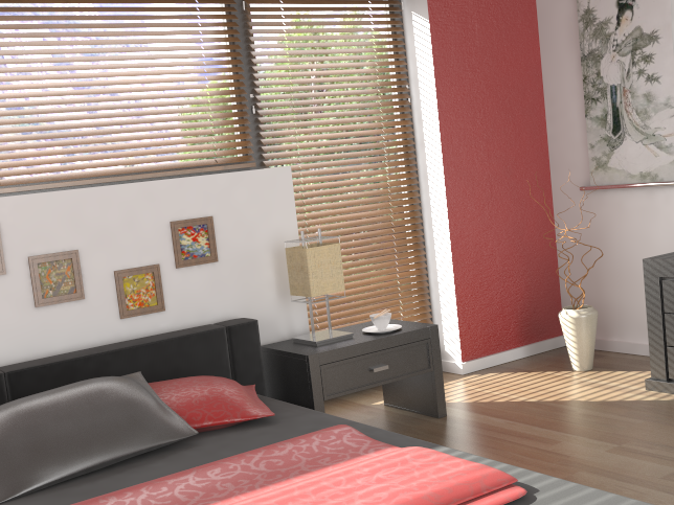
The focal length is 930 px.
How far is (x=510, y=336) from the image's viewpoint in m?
5.19

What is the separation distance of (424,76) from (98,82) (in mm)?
1755

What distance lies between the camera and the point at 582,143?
514cm

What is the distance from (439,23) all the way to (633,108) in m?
1.09

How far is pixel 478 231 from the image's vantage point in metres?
5.05

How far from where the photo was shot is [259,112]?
4.46 metres

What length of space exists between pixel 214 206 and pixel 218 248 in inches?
7.2

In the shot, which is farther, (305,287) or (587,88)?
(587,88)

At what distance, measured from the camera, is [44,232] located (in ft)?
11.8

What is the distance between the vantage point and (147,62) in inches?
165

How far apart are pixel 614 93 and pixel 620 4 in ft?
1.46

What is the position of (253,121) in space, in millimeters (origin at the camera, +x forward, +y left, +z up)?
(4481, 403, 631)

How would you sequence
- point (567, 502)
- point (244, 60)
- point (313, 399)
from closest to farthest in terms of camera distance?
1. point (567, 502)
2. point (313, 399)
3. point (244, 60)

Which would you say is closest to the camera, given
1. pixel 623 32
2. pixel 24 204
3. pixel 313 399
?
pixel 24 204

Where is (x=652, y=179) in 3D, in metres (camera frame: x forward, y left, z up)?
(4.79, -1.60, 0.37)

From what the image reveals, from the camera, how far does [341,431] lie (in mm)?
2879

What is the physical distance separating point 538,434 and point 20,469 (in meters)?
2.07

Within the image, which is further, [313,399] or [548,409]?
[548,409]

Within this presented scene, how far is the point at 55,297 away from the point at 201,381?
0.73 metres

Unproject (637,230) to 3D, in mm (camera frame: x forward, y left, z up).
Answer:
(4930, -1573, 114)

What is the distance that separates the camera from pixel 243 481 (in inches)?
100

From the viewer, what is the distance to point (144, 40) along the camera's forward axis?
4.13 metres
